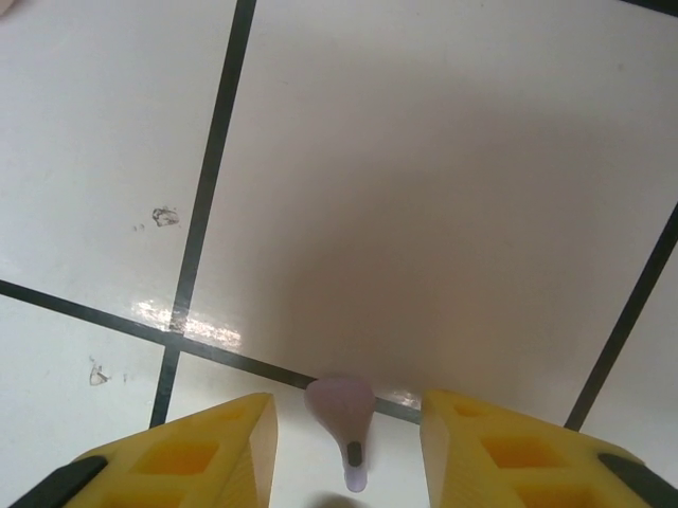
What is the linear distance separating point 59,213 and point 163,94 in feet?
0.126

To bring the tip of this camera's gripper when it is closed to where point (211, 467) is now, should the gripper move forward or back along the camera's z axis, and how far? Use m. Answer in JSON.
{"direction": "back", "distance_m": 0.032}

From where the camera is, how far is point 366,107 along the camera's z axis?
87 millimetres

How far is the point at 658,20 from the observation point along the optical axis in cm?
7.9

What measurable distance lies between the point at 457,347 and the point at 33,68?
11.4 centimetres

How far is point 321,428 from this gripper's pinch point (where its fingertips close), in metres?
0.018

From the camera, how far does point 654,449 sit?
0.101 meters

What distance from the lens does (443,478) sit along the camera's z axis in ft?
0.244

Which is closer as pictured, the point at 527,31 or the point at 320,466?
the point at 527,31

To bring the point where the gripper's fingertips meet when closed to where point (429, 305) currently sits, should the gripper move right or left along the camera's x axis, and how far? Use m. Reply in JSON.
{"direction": "right", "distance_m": 0.019}

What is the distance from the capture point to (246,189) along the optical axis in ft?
0.307

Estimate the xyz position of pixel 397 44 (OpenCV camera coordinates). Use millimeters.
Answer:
(12, -43, 84)

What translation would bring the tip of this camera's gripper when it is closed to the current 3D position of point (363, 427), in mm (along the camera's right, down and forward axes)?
(4, 4, 2)

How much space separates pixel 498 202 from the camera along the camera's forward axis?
0.090 m

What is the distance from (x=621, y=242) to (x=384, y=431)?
0.070 meters

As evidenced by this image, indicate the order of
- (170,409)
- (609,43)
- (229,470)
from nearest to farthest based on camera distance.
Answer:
(229,470)
(609,43)
(170,409)

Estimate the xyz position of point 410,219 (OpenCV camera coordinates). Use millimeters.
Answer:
(16, -9, 92)

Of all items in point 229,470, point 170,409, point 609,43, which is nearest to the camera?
point 229,470

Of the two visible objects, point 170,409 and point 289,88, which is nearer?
point 289,88

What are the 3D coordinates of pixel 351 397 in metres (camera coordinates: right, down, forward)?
(0.003, 0.033, 0.099)

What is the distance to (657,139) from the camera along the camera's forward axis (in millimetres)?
84

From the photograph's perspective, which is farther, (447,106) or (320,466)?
(320,466)

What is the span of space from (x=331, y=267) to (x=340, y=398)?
3.1 centimetres

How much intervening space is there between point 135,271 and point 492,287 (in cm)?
8.4

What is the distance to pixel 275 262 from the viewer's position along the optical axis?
9.7 cm

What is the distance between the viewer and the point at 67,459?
11.6 cm

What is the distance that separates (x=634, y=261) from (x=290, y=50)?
8.6 cm
